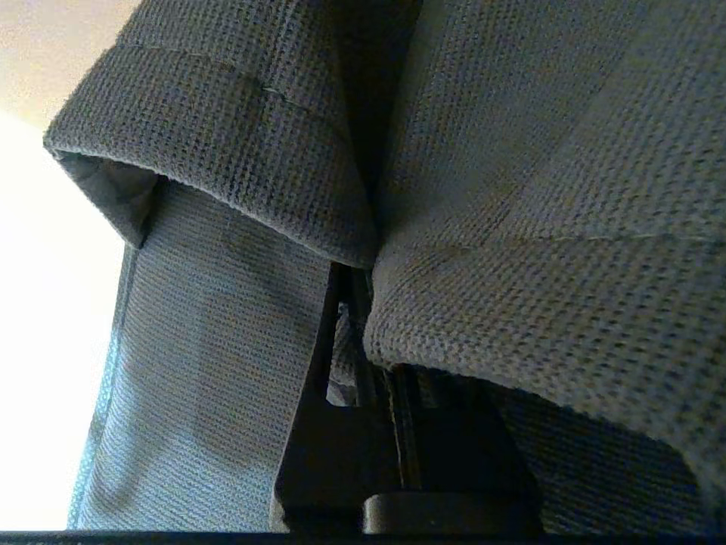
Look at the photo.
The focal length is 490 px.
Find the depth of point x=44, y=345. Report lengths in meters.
0.241
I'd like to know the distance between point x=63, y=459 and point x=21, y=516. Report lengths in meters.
0.044
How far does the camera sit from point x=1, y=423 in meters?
0.248
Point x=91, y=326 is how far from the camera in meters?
0.232
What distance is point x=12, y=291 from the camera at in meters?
0.249
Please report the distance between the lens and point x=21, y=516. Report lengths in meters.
0.241
